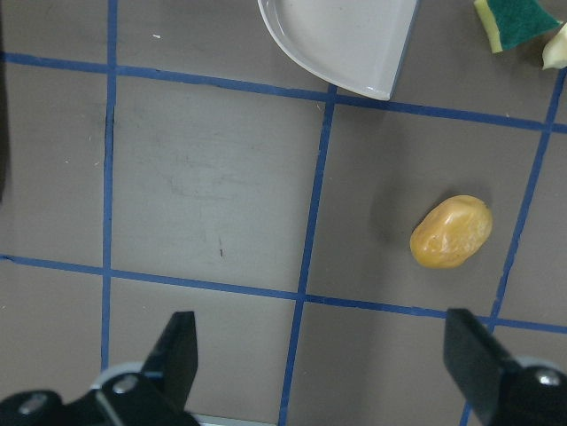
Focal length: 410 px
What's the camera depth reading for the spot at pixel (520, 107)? 44.4 cm
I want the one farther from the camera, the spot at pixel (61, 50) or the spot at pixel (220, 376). the spot at pixel (220, 376)
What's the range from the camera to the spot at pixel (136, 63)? 44.2 cm
